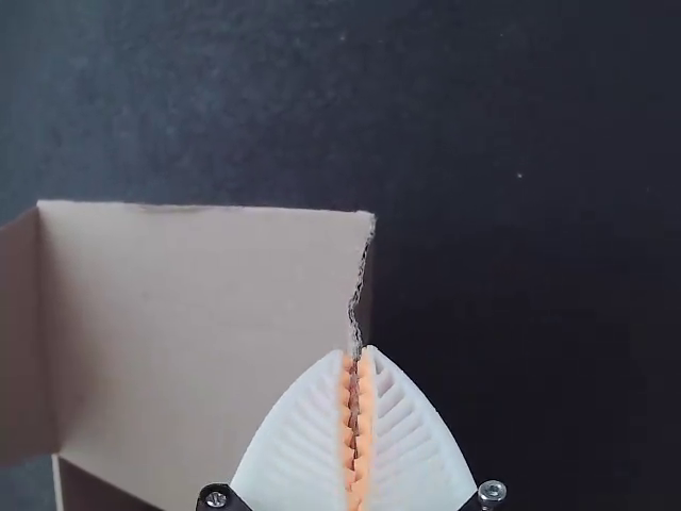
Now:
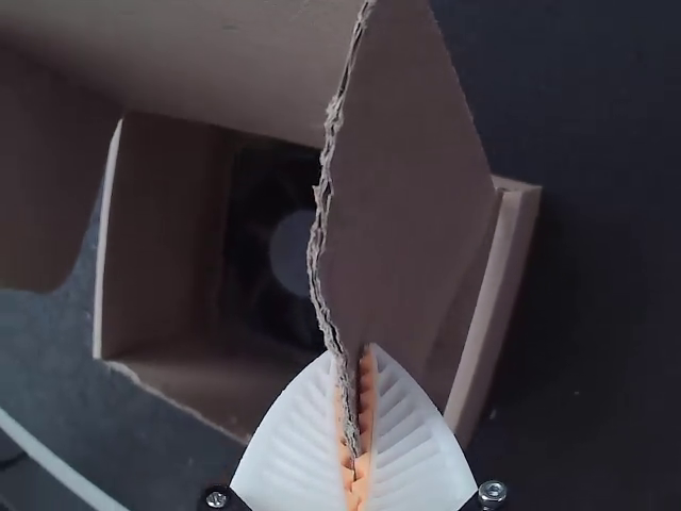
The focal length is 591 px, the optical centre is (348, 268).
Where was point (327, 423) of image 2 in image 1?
moved
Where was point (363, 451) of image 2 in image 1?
moved
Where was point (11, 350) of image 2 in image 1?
out of view
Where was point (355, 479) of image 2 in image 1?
moved
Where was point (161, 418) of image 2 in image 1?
out of view
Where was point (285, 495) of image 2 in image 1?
moved
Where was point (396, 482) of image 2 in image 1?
moved
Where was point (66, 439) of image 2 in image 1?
out of view
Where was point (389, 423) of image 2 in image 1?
moved
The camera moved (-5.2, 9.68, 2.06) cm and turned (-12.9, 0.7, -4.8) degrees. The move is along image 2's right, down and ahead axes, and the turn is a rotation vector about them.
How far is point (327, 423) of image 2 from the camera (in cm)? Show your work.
In image 1: it moved, so can't triangulate
Depth ≈ 12.2 cm
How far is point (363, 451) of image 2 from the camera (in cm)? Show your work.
In image 1: it moved, so can't triangulate
Depth ≈ 11.5 cm
